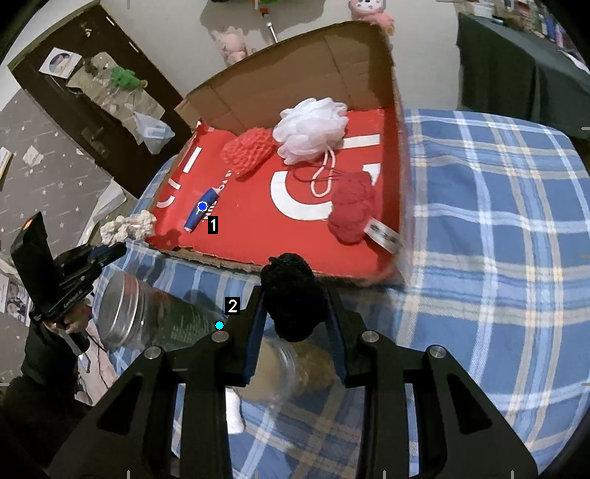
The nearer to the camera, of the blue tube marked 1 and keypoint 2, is keypoint 2.
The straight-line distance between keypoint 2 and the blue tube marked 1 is 7.7 in.
